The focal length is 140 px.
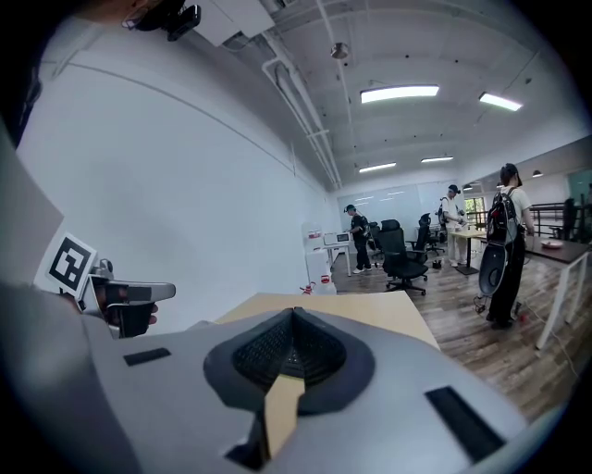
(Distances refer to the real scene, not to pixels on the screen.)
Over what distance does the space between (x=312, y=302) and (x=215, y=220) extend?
75.0 centimetres

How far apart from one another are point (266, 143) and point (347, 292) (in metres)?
2.498

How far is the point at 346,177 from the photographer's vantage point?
4615mm

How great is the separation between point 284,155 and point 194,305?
203.3 cm

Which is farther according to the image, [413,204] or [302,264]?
[413,204]

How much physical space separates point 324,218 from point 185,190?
3387 mm

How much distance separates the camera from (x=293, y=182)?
6.611ft

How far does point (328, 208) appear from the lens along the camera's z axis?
4.496m

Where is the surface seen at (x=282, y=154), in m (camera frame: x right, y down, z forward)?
(-0.197, -1.203, 1.775)

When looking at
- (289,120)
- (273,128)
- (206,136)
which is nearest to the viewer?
(206,136)

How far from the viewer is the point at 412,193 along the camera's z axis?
388.5cm

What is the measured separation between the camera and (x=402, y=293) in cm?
62.0

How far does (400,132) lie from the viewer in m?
2.867

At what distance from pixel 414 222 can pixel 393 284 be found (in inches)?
138.59

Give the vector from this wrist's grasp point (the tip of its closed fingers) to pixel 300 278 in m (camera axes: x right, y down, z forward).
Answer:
(0.052, 0.445, 1.668)

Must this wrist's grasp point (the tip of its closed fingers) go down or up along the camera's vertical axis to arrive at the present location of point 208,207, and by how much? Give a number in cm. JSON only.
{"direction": "up", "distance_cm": 24.1}

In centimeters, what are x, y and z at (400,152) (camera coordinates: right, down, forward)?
(363.0, -305.1, 371.8)

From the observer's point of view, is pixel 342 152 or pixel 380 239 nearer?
pixel 380 239

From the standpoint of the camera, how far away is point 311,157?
337.4cm

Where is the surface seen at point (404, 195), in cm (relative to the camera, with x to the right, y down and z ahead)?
(371.7, -151.8, 399.1)

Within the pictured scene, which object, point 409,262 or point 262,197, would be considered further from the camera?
point 409,262

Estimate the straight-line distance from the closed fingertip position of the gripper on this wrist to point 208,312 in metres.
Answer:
0.783

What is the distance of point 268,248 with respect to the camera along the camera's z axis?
4.097 ft

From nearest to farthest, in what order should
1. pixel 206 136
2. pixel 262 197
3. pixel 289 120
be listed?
1. pixel 206 136
2. pixel 262 197
3. pixel 289 120

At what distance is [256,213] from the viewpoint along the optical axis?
1.149 metres

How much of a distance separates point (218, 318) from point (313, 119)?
271.6 cm

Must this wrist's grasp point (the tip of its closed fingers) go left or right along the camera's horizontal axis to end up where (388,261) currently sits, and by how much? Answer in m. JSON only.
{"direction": "right", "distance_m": 1.265}
